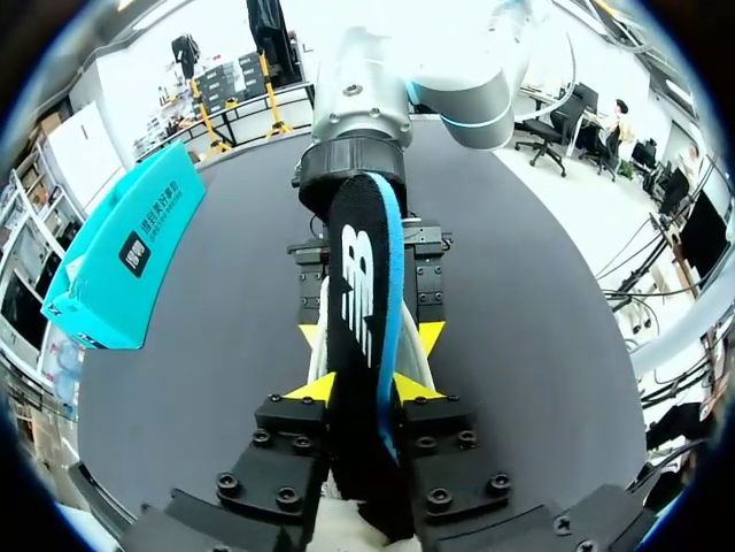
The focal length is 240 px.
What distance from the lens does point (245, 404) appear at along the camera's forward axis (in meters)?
0.201

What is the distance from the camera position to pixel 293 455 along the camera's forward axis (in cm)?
5.9

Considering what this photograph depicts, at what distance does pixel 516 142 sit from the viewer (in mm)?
2087

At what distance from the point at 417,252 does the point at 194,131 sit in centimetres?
361.5

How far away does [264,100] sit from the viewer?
6.831 feet

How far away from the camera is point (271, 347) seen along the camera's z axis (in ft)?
0.777

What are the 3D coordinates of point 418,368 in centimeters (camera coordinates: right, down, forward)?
(3.0, 4.9, 12.9)

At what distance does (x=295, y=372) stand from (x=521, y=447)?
23.6 cm

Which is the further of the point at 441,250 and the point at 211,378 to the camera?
the point at 211,378

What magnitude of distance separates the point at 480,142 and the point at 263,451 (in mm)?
343

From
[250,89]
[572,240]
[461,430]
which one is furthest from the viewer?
[250,89]

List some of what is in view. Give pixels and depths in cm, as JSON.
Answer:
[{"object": "black-and-blue insole", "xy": [362, 346], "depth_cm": 9.8}]

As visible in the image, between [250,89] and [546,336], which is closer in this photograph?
[546,336]

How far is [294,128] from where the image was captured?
2.401m

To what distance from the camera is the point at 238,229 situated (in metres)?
0.357

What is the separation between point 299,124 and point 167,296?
2.860 metres

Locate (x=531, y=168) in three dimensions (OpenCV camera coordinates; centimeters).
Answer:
(170.5, -116.7, 186.4)

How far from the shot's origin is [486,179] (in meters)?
0.387
